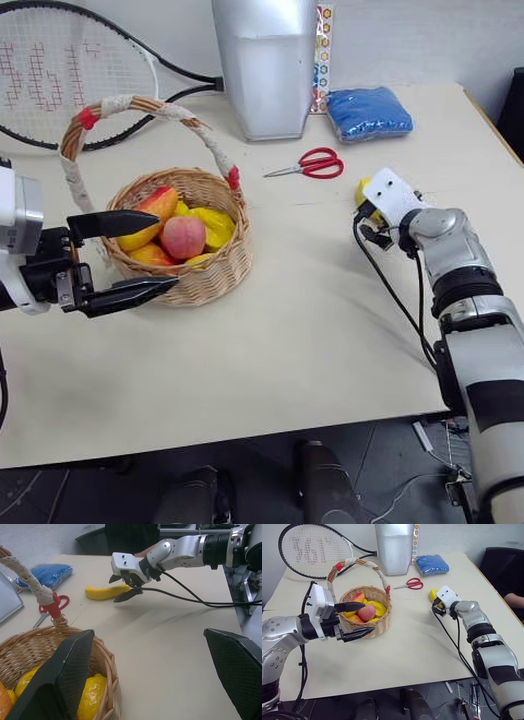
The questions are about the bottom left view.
What distance separates the banana @ column 104, row 591 from pixel column 252, row 686? Reply in plain English.
It's about 45.1 centimetres.
What's the range from the camera to the banana @ column 104, row 591? Reply in plain English.
Depth: 47.9 centimetres.
Could you estimate how far pixel column 98, row 634 is from the camera? Reply in plain English.
The camera is 38.0 centimetres from pixel column 98, row 634.
Distance, pixel column 98, row 634 to pixel column 240, row 557? Reply in plain English.
About 31.8 centimetres apart.
I'd like to know which is nearer the camera: pixel column 38, row 539 or pixel column 12, row 638. Reply in plain English.
Pixel column 12, row 638 is closer to the camera.
camera to pixel column 29, row 533 distance pls
Reply in plain English.
Depth: 69.7 centimetres.
